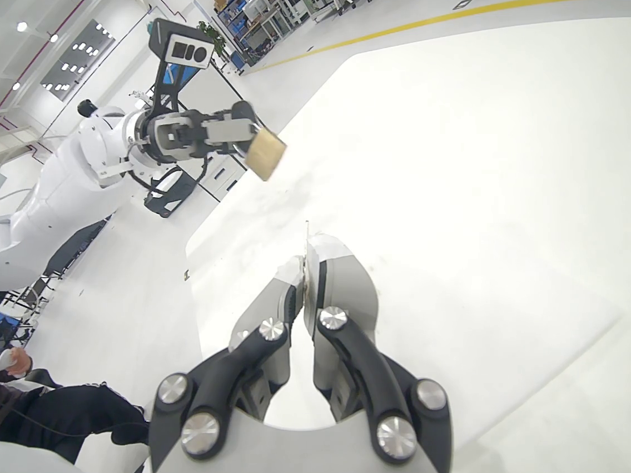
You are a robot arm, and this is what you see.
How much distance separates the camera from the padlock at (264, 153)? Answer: 280 millimeters.
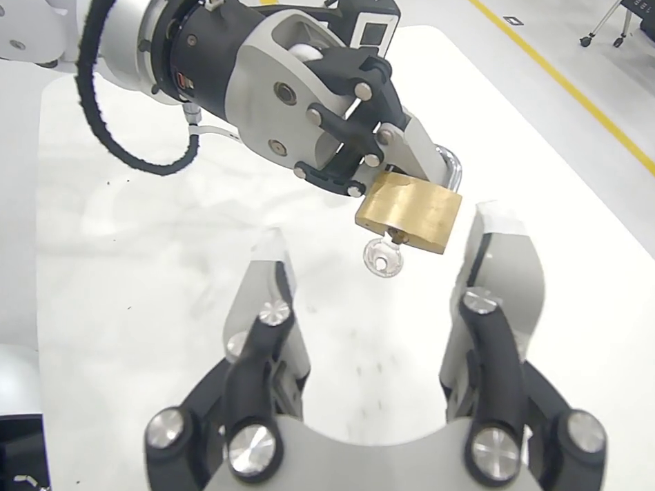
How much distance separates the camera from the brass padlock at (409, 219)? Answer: 165 millimeters.
